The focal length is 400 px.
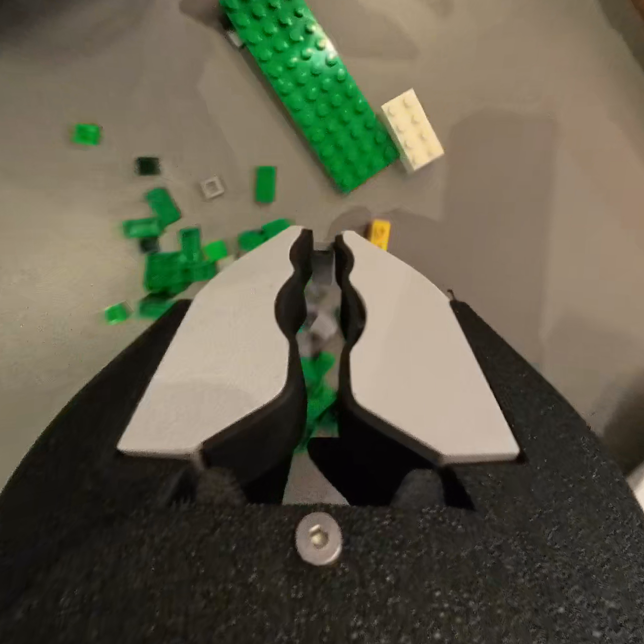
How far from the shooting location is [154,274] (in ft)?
0.572

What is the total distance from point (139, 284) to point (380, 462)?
15.0 cm

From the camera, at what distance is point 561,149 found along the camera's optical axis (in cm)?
18.5

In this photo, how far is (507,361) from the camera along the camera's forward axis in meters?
0.081

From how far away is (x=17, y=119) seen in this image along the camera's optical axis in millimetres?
159

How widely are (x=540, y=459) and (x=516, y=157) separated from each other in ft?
0.550

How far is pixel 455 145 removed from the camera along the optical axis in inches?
7.08

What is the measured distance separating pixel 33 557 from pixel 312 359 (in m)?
0.148

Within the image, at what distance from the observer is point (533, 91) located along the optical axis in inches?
6.94

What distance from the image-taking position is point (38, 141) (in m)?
0.162

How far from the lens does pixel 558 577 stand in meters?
0.051

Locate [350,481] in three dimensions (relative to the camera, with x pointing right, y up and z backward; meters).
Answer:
(0.014, -0.078, -0.215)

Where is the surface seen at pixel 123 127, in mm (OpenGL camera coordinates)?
(-87, 87, -164)

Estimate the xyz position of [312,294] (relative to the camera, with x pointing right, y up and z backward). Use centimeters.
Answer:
(-0.4, 1.5, -19.0)

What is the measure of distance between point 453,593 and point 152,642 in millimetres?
33

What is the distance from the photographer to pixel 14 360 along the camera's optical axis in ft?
0.610

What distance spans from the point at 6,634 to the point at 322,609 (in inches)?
1.31
